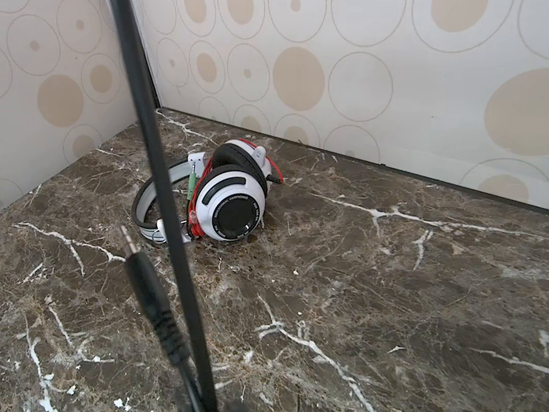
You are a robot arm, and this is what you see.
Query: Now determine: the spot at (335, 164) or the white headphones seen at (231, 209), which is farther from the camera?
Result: The spot at (335, 164)
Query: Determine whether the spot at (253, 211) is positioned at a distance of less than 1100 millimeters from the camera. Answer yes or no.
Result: Yes
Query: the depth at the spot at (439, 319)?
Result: 398 millimeters
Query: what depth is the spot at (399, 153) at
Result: 613 millimeters
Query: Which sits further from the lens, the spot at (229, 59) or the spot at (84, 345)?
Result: The spot at (229, 59)
